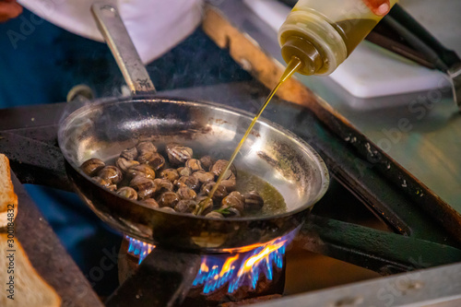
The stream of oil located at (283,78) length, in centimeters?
Looks like 17.0 cm.
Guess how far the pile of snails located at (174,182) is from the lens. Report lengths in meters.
I'd estimate 0.659 m.
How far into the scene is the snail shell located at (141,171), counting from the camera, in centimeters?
64.7 cm, roughly.
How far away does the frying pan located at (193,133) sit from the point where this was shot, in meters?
It's roughly 0.734 m from the lens.
